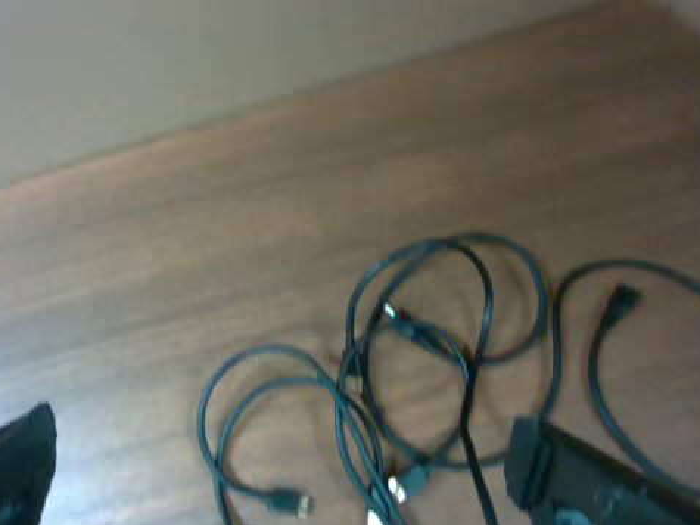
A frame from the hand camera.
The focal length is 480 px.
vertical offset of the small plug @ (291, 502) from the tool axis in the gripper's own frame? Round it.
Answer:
Down 8 in
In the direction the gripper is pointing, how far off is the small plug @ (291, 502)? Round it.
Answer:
Approximately 6 in
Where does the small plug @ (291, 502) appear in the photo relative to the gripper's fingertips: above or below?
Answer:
Below
